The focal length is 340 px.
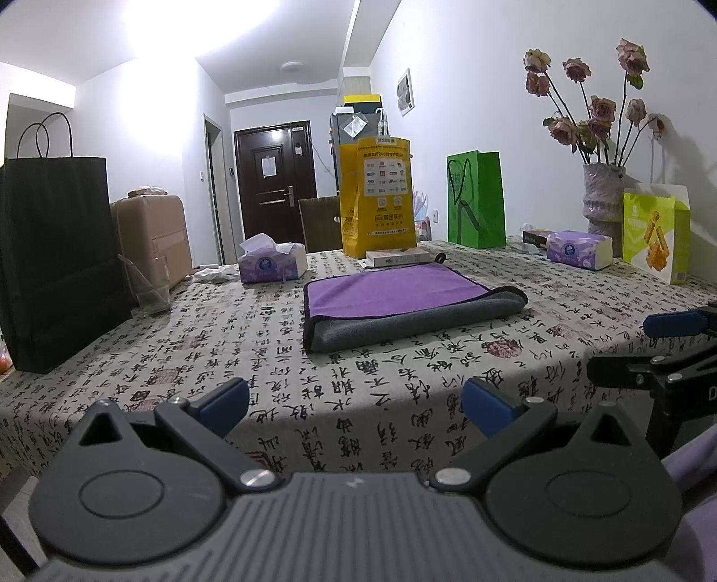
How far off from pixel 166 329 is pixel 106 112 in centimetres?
341.3

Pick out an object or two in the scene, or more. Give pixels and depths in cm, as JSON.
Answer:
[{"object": "calligraphy-print cloth-covered desk", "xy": [381, 381], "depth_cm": 30.0}]

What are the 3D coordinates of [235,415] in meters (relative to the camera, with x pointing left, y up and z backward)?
(0.049, -0.047, -0.124)

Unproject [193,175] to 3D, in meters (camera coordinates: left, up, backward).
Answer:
(1.640, 1.247, -2.921)

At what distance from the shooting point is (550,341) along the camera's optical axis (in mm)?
327

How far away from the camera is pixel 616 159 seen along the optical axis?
63.5 cm

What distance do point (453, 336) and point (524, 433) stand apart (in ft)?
1.011

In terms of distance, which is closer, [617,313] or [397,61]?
[617,313]

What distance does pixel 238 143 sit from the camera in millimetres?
4479

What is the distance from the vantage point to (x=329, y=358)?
352mm

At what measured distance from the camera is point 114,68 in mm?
2124

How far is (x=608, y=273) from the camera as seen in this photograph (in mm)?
543

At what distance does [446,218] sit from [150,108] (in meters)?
2.869

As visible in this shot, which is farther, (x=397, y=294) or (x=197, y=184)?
(x=197, y=184)

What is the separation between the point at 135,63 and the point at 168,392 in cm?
371.7

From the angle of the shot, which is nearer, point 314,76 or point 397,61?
point 397,61

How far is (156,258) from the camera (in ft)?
1.844

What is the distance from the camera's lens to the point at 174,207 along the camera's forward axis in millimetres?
756
